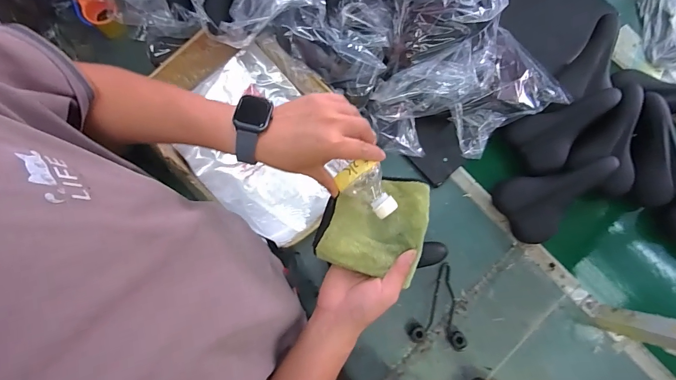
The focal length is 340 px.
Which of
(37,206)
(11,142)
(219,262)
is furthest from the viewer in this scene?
(219,262)

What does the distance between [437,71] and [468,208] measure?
345 mm

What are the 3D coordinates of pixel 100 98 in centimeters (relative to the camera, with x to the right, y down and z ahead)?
(-25.6, -9.8, 37.1)

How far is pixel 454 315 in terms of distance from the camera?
0.81m

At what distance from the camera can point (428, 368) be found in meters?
0.78

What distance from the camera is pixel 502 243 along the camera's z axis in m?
0.83

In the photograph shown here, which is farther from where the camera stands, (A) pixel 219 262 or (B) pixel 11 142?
(A) pixel 219 262

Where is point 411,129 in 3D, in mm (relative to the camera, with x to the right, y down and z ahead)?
(179, -147, 837)

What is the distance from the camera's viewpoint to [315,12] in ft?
1.96

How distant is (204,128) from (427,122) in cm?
62.3

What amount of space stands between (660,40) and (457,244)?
0.78 meters

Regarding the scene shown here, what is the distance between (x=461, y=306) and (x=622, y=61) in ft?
2.60

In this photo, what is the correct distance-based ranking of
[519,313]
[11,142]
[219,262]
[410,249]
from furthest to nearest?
[519,313] > [410,249] > [219,262] > [11,142]

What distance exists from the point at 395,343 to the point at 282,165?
0.56m

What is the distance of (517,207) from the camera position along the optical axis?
0.78m

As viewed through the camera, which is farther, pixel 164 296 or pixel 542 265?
pixel 542 265

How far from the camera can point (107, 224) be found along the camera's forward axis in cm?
23.7

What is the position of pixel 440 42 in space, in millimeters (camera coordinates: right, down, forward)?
(199, -287, 667)

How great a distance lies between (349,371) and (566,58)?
38.03 inches

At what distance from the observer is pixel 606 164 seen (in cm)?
76.7

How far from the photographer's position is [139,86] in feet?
1.28

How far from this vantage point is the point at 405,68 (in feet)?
2.29
